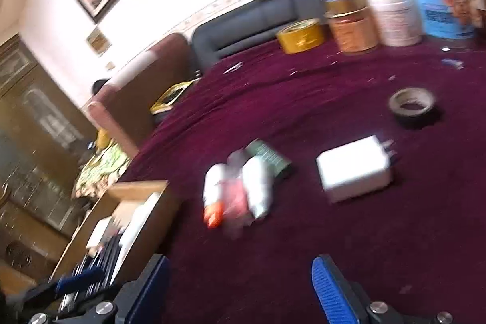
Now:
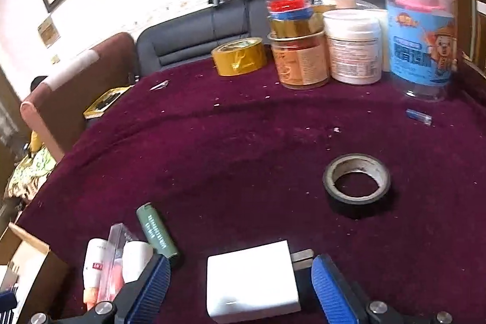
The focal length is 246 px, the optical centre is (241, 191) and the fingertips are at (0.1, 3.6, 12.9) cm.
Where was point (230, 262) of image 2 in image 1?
[336, 152]
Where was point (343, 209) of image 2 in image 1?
[405, 121]
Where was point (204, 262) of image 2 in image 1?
[314, 162]
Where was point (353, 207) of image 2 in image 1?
[412, 119]
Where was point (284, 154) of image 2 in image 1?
[357, 95]
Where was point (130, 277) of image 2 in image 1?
[252, 186]
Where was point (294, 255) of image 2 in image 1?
[381, 143]
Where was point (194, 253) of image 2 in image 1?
[302, 163]
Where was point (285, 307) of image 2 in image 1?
[380, 175]
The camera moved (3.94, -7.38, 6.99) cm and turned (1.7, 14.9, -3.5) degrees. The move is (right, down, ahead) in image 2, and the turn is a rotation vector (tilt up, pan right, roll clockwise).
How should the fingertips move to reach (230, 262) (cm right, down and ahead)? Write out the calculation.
Same point in image 1: (336, 152)
Lens distortion: small
Corrected for the turn = (336, 152) rotated by (-1.7, -14.9, 3.5) degrees = (269, 165)
Shift in y = 165 - 262 = -97 px
Pixels from centre = 165 - 191 = -26 px
Depth = (focal length * move down - pixels from centre * move ahead) / shift = (246 * (-7.38) - (-26) * 6.99) / (-97) = (-1815.48 - (-181.74)) / (-97) = -1633.74 / (-97) = 16.8 cm
Right of the camera = (x - centre x) * depth / focal length = (230 - 241) * 16.8 / 246 = -0.8 cm
Down from the camera = (y - centre y) * depth / focal length = (262 - 191) * 16.8 / 246 = 4.8 cm
From the fingertips = (right, down, depth) - fingertips = (-0.8, 4.8, 16.8) - (0.1, 3.6, 12.9) = (-0.9, 1.2, 3.9) cm
If I closed now, would that point be between the fingertips? no
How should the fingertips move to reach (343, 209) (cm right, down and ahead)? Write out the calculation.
Same point in image 1: (405, 121)
Lens distortion: too large to triangulate
Depth ~ 18.3 cm
Right of the camera ~ 8.1 cm
Down from the camera ~ 1.4 cm
From the fingertips = (right, down, depth) - fingertips = (8.1, 1.4, 18.3) - (0.1, 3.6, 12.9) = (8.0, -2.2, 5.4) cm
If I closed now, would that point be between the fingertips? no
